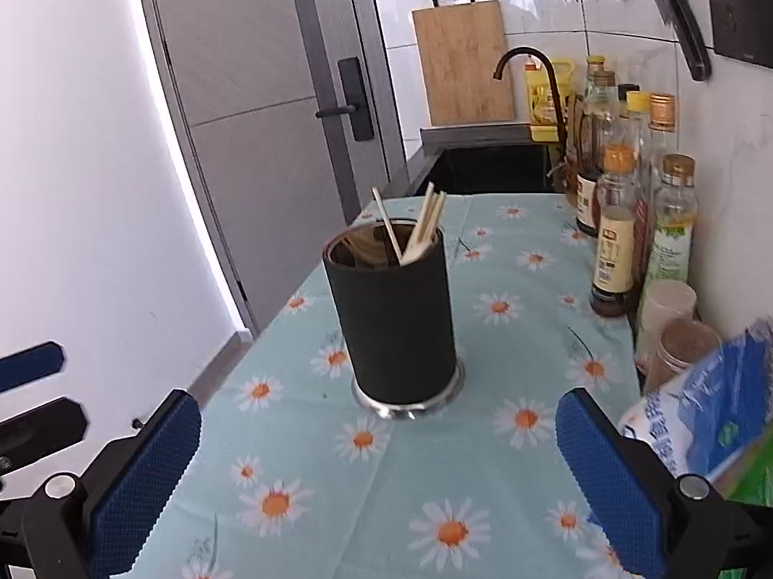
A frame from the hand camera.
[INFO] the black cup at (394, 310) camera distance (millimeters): 363
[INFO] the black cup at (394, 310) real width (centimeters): 9.9
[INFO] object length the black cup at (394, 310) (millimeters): 178
